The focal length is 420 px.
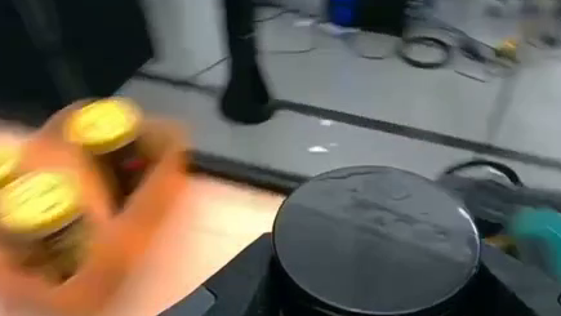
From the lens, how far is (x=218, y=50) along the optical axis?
2.22m

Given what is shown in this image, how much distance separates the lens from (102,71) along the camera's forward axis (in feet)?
5.95

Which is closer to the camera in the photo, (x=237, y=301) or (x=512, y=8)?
(x=237, y=301)

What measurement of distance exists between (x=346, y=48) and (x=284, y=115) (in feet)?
2.14

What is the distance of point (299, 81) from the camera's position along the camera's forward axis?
2030 mm

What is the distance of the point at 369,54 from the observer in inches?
86.22

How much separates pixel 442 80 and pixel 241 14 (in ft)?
3.53

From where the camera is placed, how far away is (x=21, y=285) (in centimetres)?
31.1

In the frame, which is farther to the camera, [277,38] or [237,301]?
[277,38]

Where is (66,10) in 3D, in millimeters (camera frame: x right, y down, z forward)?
(-740, -512, 1580)

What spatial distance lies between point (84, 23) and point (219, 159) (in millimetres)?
1471

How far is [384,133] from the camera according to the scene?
1.75m

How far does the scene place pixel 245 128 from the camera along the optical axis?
1783 millimetres

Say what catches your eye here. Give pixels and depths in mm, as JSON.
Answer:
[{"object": "black-lidded spice jar", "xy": [377, 254], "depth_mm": 85}]

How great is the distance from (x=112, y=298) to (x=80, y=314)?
2.6 centimetres

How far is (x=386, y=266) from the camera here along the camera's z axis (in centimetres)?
8.2

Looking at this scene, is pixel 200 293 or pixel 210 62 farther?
pixel 210 62

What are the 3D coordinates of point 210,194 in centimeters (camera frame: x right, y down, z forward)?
(-7.0, 3.8, 44.4)
